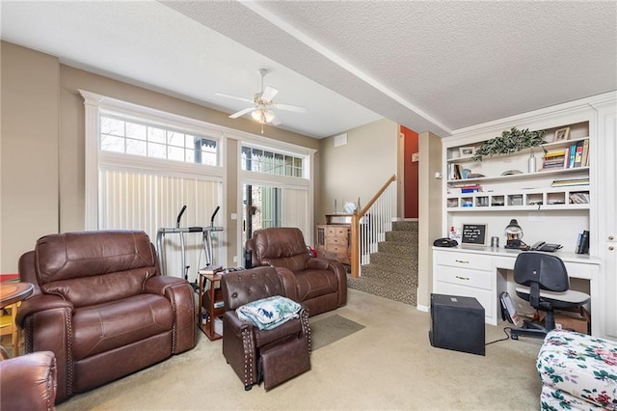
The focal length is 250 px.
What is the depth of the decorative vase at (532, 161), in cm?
303.6
